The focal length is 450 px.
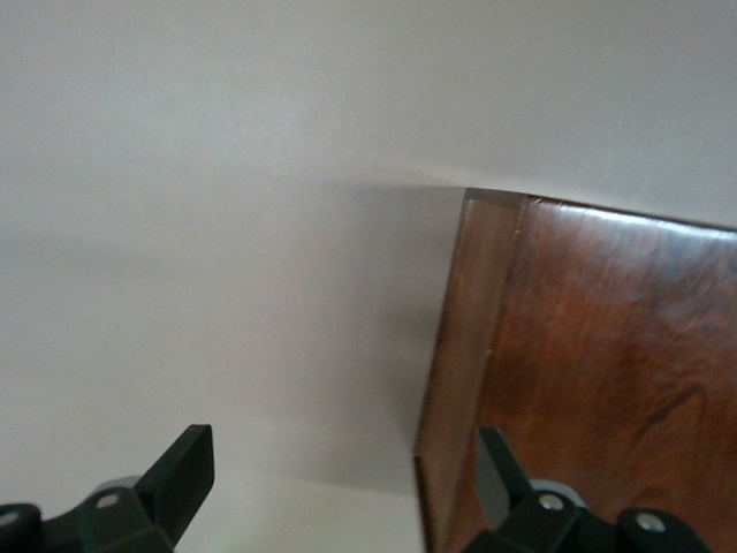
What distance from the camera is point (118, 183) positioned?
51.2 centimetres

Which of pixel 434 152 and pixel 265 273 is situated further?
pixel 265 273

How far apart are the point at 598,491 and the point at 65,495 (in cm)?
66.6

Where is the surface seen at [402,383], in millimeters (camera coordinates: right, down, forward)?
(38, 127, 559)

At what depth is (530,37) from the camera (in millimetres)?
468

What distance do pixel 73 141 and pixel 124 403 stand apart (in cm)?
32.7

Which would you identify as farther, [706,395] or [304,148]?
[304,148]

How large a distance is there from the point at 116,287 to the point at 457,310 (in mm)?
407

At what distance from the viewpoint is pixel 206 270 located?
1.747 feet

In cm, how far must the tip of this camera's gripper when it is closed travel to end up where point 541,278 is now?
20.5

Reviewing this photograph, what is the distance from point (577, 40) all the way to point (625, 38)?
5.0 cm

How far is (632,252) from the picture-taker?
0.305 m

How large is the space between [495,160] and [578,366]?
262mm

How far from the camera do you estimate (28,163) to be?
20.03 inches

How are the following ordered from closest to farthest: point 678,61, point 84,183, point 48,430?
point 678,61 → point 84,183 → point 48,430

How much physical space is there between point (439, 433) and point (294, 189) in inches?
12.13

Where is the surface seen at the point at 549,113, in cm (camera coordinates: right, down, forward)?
(19.4, -18.3, 48.4)

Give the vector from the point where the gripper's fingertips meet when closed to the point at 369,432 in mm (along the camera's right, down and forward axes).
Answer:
(6, 133, 411)

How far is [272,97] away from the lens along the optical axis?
487 millimetres

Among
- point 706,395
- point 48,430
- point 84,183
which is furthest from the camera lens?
point 48,430

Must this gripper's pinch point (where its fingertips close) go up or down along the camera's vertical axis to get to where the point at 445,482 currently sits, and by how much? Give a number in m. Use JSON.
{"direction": "down", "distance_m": 0.115}

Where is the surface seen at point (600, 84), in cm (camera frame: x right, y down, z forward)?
(24.6, -21.2, 47.7)

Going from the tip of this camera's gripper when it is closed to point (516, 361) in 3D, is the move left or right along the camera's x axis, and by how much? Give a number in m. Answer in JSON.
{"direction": "right", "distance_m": 0.115}

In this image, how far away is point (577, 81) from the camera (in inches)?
18.77

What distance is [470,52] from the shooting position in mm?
473

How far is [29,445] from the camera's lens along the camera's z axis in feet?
1.938
